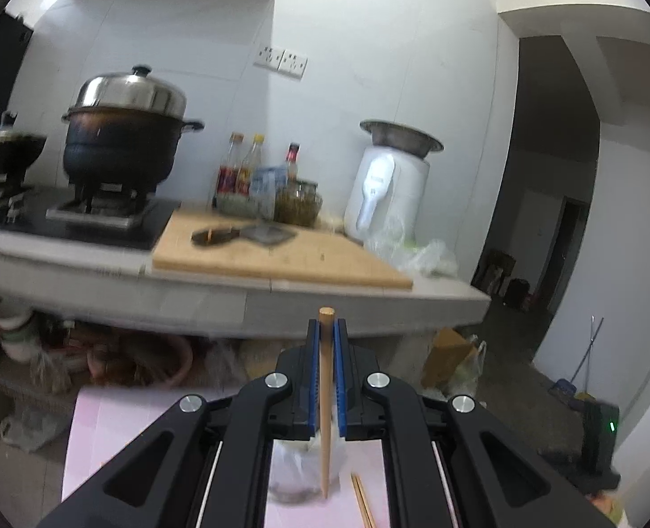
Q: Okay, the surface at x=244, y=214 versus the bag-lined holder near x=301, y=468: which one's closer to the camera?
A: the bag-lined holder near x=301, y=468
B: the surface at x=244, y=214
A: A
Q: For the log: distance between the surface at x=471, y=186 and the bag-lined holder near x=301, y=468?
A: 2913 millimetres
B: 693 millimetres
C: 1420 millimetres
A: C
Q: Can you tell if the surface at x=430, y=182 is closer to the camera than the surface at x=562, y=238?
A: Yes
B: No
A: A
Q: What's the depth of the surface at x=376, y=292 in this frame?
A: 455 millimetres
B: 235 millimetres
A: A
Q: Q: distance between the surface at x=244, y=214 and the surface at x=460, y=239?
A: 686 millimetres
B: 241 millimetres
C: 1157 millimetres
D: 407 millimetres
A: C
Q: For this image, determine the depth of the surface at x=381, y=493.
A: 177 millimetres
B: 354 millimetres
A: B
Q: Need depth of the surface at x=460, y=239 from the camera.
A: 1340 millimetres
B: 824 millimetres
C: 3548 millimetres
D: 2181 millimetres
A: A
